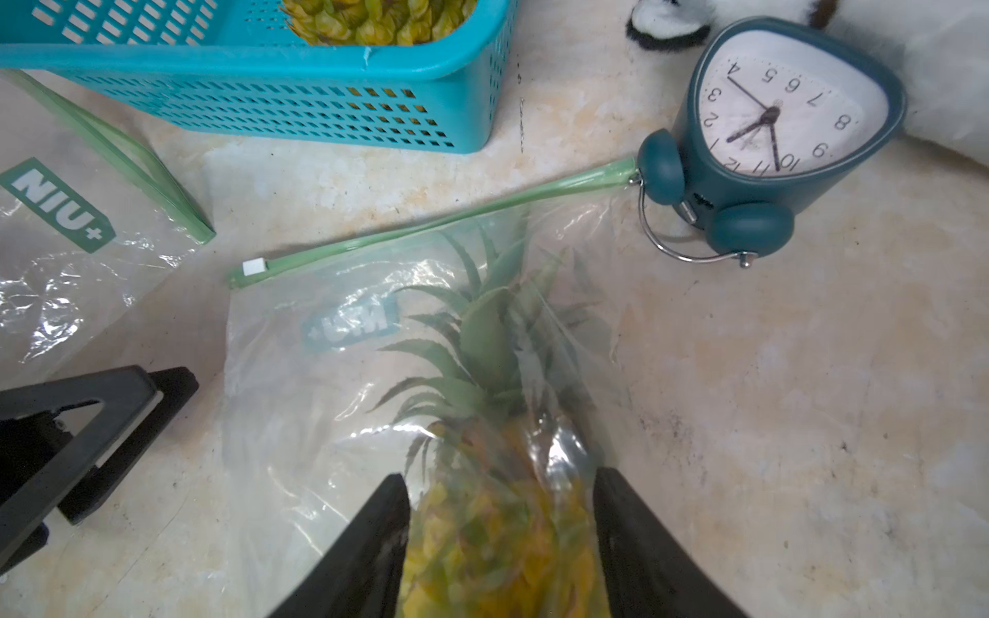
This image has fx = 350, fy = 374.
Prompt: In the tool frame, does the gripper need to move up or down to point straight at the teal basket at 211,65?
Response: up

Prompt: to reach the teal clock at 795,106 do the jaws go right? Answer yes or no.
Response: yes

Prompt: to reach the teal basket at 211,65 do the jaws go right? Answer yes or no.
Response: no

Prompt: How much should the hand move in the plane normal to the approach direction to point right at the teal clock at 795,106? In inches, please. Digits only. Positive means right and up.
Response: [5.4, 3.7]

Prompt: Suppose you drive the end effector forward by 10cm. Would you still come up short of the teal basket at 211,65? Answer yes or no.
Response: yes

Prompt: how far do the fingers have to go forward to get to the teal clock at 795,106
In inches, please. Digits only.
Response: 4.8

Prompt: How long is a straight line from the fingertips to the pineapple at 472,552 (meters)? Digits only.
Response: 0.028

